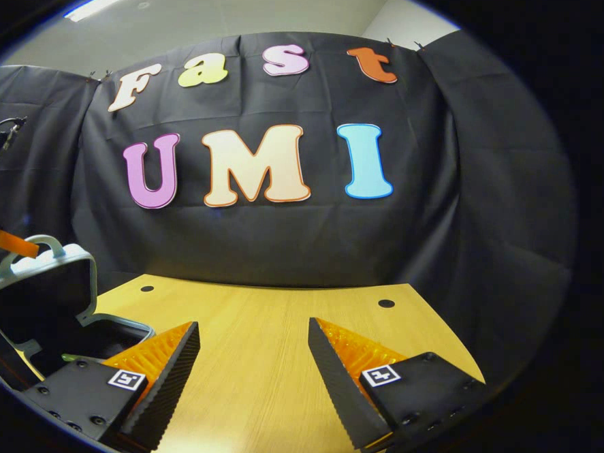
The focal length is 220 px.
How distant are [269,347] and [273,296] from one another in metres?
0.277

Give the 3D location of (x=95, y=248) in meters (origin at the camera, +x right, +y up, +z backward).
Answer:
(-0.983, -0.120, -0.698)

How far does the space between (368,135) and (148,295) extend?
105.2 cm

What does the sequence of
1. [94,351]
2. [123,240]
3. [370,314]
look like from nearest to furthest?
[94,351] → [370,314] → [123,240]

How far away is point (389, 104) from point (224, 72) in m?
0.699

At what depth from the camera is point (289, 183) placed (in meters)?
0.722

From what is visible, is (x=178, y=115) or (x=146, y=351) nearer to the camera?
(x=146, y=351)

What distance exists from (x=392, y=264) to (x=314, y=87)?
0.826 meters

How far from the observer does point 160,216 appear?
711mm

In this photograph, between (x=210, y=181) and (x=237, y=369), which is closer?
(x=237, y=369)

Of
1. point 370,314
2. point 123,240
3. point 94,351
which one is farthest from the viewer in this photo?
point 123,240

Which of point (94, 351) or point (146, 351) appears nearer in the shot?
point (146, 351)

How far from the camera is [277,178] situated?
28.28 inches

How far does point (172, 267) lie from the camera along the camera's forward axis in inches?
30.14

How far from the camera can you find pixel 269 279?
0.774m

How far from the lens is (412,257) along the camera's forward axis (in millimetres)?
792

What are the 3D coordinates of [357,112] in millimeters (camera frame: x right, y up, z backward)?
(239, 487, -714)

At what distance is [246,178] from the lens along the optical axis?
0.713 meters

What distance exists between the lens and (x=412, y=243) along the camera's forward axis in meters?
0.778

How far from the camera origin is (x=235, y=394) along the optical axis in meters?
0.263

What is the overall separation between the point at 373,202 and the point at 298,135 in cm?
36.9

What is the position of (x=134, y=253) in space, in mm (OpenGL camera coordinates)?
(-711, -135, -729)

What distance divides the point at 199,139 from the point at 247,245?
0.487m
